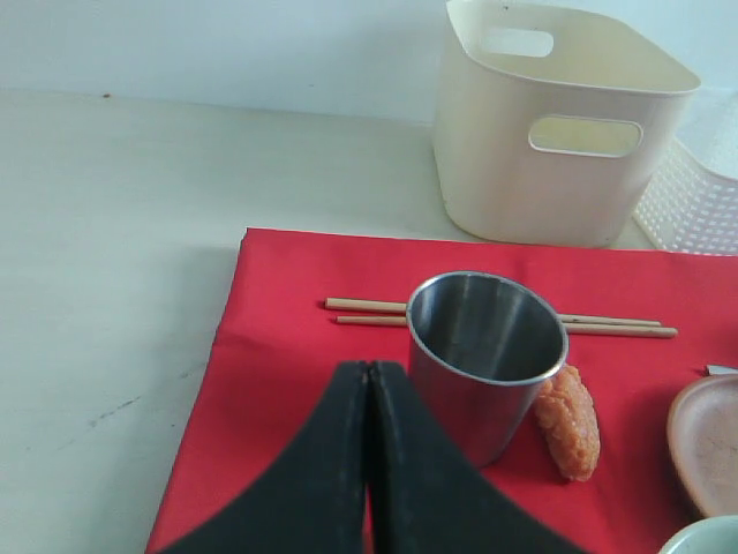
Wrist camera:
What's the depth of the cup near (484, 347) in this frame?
31.9 cm
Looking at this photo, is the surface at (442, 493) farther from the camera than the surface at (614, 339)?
no
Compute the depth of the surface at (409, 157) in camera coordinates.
59.4 cm
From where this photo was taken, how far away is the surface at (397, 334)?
36.8 cm
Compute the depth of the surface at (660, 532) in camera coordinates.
27.7 cm
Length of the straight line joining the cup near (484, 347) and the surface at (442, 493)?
25.6 cm
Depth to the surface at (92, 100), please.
63.4 cm
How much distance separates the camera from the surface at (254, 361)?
33.1 cm
